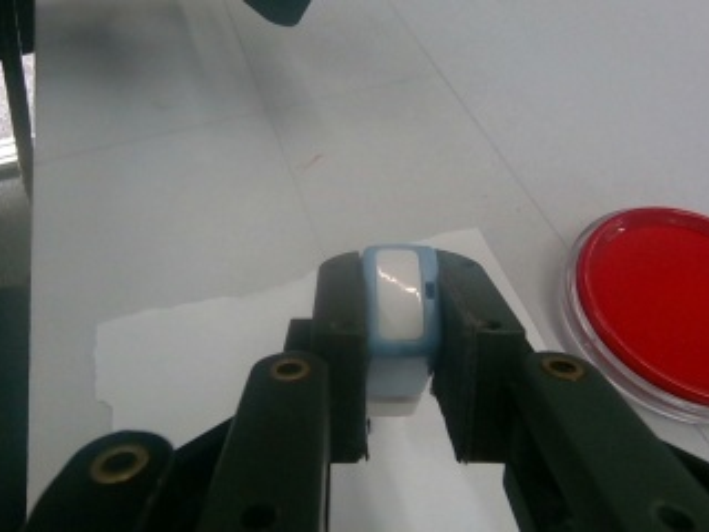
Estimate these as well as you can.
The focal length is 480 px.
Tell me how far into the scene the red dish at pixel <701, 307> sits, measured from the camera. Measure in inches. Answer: 6.4 inches.
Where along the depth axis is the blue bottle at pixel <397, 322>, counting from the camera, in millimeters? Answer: 87 millimeters.
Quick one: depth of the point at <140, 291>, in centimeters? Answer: 17.7 centimeters.
